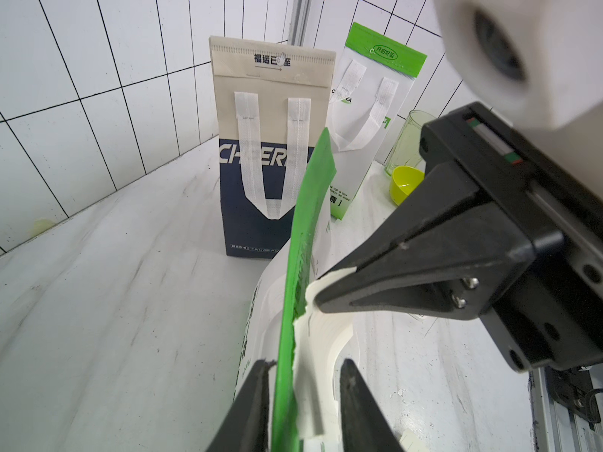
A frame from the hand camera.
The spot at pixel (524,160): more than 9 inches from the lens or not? no
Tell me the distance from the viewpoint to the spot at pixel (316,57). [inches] 9.5
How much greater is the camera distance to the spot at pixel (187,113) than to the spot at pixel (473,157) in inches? 14.9
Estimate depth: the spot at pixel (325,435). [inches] 3.6
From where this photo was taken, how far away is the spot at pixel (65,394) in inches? 9.9
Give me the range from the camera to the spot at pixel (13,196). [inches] 12.5
